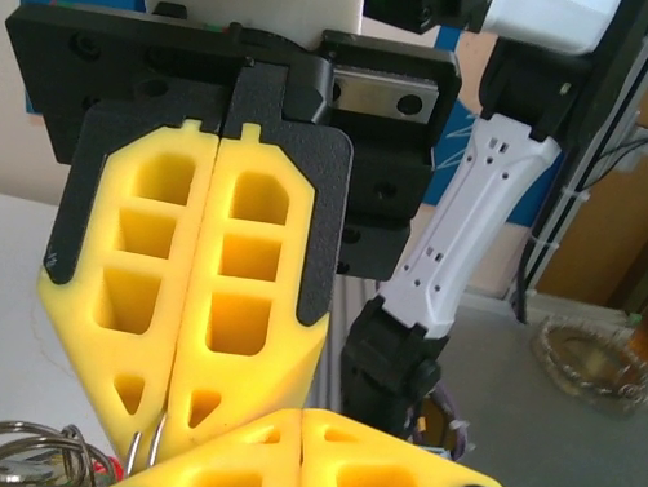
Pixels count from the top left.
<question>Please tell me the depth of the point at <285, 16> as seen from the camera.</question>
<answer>approximately 0.116 meters</answer>
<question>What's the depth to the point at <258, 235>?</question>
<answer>approximately 0.091 meters</answer>
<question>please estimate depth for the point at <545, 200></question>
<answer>approximately 0.751 meters</answer>
